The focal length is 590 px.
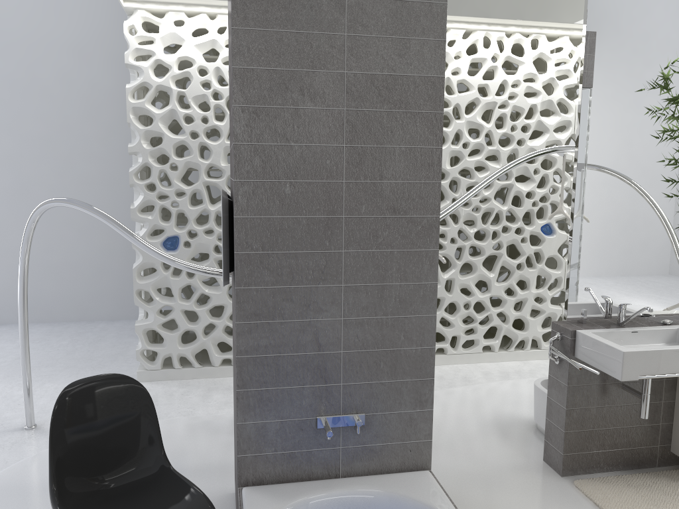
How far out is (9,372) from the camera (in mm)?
5321

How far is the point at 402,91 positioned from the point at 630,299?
6.68 feet

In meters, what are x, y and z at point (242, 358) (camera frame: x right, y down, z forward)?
(-0.37, 0.40, 2.24)

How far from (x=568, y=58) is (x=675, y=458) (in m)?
3.65

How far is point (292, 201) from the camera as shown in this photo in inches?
86.4

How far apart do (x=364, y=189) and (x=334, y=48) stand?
52 centimetres

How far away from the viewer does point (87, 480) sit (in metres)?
2.33

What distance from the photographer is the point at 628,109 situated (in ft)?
10.5

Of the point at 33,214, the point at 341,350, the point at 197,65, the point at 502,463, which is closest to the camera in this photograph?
the point at 341,350

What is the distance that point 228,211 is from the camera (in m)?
2.25

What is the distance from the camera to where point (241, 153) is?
2.13 meters

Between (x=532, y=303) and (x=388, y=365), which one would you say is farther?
(x=532, y=303)

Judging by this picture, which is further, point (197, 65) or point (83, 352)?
point (83, 352)

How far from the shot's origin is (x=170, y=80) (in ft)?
15.9

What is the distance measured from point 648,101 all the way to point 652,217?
0.64m

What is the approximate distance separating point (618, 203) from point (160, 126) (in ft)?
11.5

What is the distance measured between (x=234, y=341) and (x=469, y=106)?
4.88 metres

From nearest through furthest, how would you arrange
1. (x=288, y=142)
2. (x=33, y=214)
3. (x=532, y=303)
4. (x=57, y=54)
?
(x=288, y=142) → (x=33, y=214) → (x=532, y=303) → (x=57, y=54)

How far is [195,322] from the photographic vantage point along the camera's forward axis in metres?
5.19

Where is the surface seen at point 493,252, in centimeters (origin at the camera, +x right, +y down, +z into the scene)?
(146, -2, 561)

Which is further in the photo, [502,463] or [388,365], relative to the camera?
[502,463]

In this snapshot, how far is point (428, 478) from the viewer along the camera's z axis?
2.37 metres

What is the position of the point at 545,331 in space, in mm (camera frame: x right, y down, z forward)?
(2042, 760, 5833)
